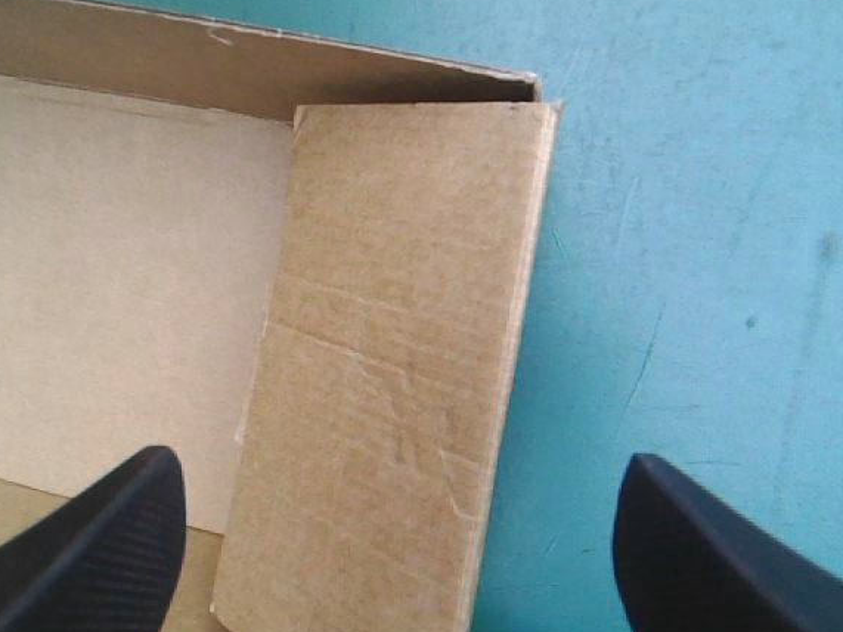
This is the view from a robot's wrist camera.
| pre-approach TCP alignment for the box at (117,155) | left 12.0cm, up 2.4cm |
| the box at (117,155) forward separation from fingertips along the approach axis | 21.4cm |
